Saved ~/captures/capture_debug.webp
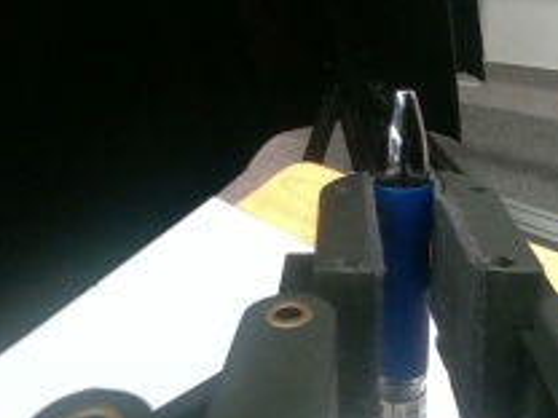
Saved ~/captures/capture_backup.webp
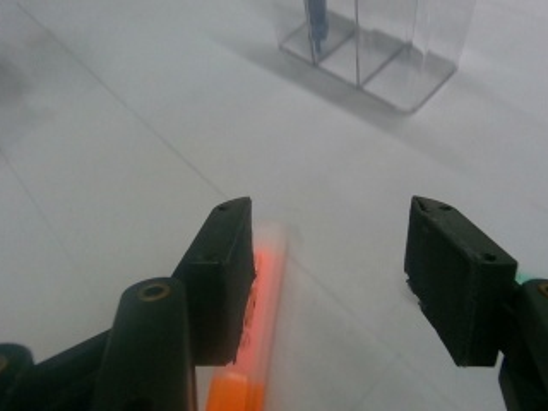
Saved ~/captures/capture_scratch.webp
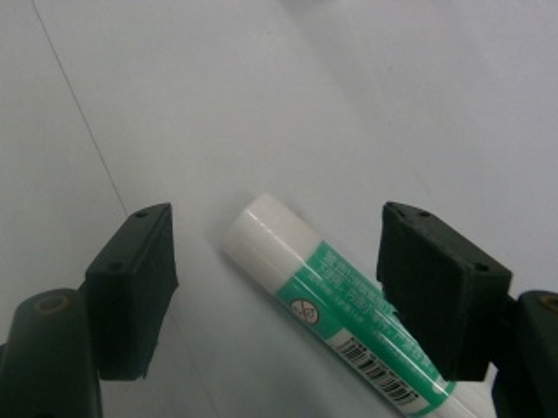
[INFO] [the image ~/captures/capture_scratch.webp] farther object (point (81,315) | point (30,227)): Point (30,227).
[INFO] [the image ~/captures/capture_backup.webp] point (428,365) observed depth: 6.4in.
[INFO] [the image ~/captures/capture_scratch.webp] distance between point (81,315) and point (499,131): 6.6in.
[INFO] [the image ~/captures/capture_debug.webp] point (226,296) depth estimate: 16.6in.
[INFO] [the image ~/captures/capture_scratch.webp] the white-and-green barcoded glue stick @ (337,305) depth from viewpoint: 4.6in.
